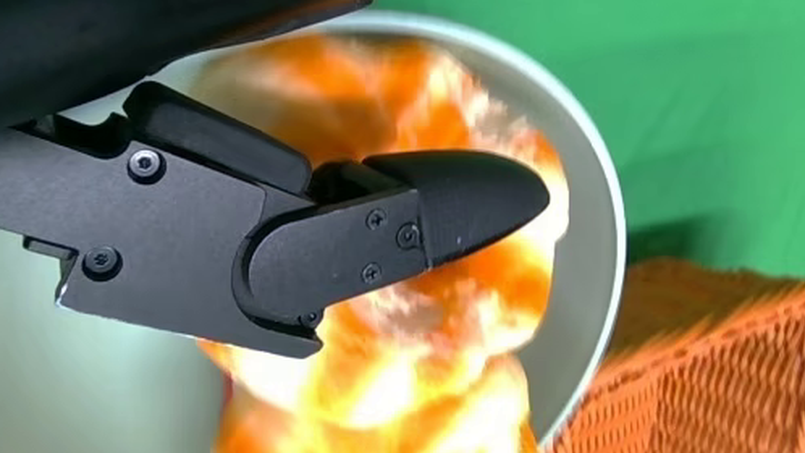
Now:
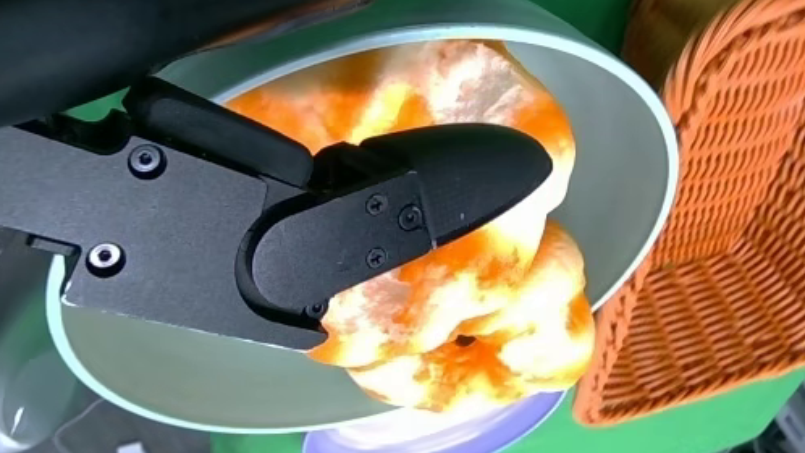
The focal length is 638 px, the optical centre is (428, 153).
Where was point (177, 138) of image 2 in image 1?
on the gripper
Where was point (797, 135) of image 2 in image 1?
[660, 408]
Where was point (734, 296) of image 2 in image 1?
out of view
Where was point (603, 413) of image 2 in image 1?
out of view
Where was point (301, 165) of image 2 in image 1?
on the gripper
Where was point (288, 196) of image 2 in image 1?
on the gripper
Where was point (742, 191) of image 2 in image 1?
out of view
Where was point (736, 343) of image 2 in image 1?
out of view
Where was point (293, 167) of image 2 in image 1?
on the gripper
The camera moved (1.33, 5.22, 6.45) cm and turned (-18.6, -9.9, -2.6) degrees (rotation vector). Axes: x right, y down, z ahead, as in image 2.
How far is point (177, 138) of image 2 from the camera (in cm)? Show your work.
In image 1: it moves with the camera, so can't triangulate
Depth by eye ≈ 10.4 cm
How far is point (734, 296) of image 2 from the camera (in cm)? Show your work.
In image 1: out of view, so can't triangulate
Depth by eye ≈ 42.1 cm
